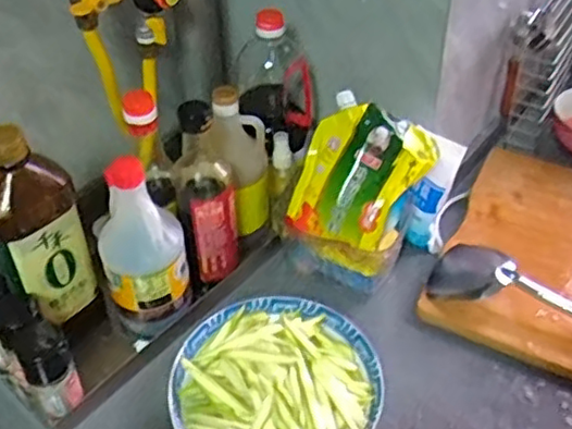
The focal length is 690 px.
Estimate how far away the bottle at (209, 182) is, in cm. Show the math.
Endpoints: (190, 100), (220, 282)
Actual size ≈ 19.7 cm
Apparent size = √((220 - 190)² + (282 - 100)²) = 184 px
Distance = focal length × actual size / apparent size = 690 × 19.7 / 184 = 73.9 cm
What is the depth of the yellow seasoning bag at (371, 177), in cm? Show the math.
Endpoints: (377, 104), (313, 236)
Actual size ≈ 16.5 cm
Apparent size = √((377 - 313)² + (236 - 104)²) = 147 px
Distance = focal length × actual size / apparent size = 690 × 16.5 / 147 = 77.4 cm
